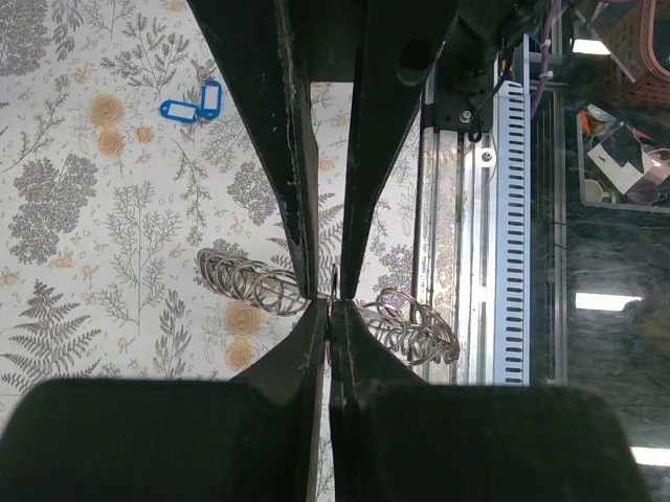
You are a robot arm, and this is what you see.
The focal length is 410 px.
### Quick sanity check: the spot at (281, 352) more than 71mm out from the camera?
Yes

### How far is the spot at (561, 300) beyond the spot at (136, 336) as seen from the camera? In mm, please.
Approx. 76mm

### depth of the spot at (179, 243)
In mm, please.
Approx. 445mm

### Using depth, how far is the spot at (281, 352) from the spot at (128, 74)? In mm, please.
Approx. 508mm

